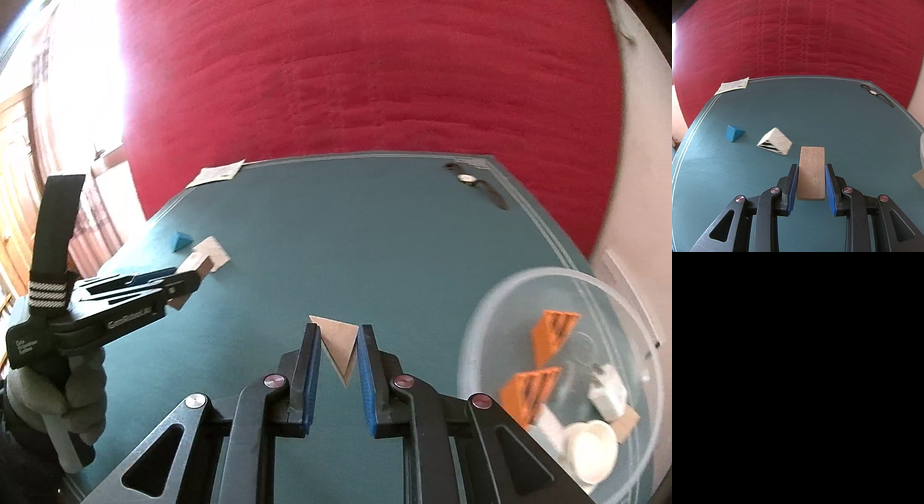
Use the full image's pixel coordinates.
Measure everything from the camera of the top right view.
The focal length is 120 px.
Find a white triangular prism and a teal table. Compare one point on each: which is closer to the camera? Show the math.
White triangular prism: pixel (775, 141), depth: about 18.5 cm
Teal table: pixel (831, 116), depth: about 28.2 cm
Comparison: 18.5 < 28.2
Answer: white triangular prism
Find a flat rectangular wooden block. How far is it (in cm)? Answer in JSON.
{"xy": [811, 172], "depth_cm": 11.7}
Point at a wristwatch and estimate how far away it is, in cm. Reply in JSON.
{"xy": [875, 93], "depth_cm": 42.8}
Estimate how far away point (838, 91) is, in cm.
39.6
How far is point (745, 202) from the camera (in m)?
0.063
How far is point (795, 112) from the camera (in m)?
0.280
